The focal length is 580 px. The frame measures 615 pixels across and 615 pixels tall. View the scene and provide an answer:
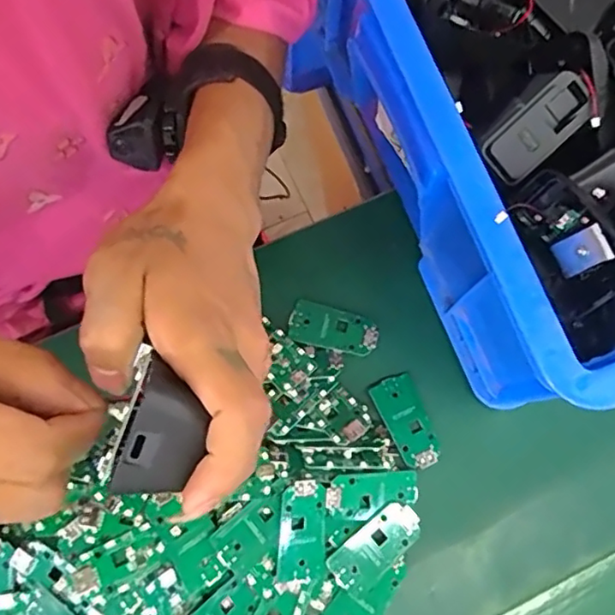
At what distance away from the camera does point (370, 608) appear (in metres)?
0.370

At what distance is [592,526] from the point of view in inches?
15.59

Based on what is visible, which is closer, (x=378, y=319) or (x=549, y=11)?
(x=549, y=11)

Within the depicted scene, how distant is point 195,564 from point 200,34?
31.1 centimetres

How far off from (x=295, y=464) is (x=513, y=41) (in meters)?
0.290

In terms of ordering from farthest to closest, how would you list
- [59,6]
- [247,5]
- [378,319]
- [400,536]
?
[378,319] > [400,536] > [247,5] > [59,6]

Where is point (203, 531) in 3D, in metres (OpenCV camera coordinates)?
(-0.063, 0.137, 0.357)

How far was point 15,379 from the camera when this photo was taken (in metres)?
0.213

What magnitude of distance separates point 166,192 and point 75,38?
0.262ft

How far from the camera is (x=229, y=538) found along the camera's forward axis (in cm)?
35.5

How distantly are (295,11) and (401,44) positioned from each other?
0.085m

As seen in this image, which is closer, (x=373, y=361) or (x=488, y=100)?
(x=488, y=100)

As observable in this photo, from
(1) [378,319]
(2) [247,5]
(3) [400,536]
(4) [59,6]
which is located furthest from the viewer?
(1) [378,319]

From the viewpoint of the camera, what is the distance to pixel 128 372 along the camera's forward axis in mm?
224

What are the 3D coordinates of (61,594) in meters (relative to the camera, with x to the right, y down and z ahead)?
(-0.148, 0.172, 0.351)

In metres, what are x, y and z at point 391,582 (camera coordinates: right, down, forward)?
(0.054, 0.177, 0.375)

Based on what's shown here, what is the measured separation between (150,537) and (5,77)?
265 mm

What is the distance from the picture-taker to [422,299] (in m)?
0.423

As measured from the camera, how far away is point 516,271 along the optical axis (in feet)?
0.936

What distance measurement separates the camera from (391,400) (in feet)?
1.336

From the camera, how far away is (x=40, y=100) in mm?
280

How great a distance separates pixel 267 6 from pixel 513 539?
0.375 m

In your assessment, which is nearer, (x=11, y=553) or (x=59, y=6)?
(x=59, y=6)
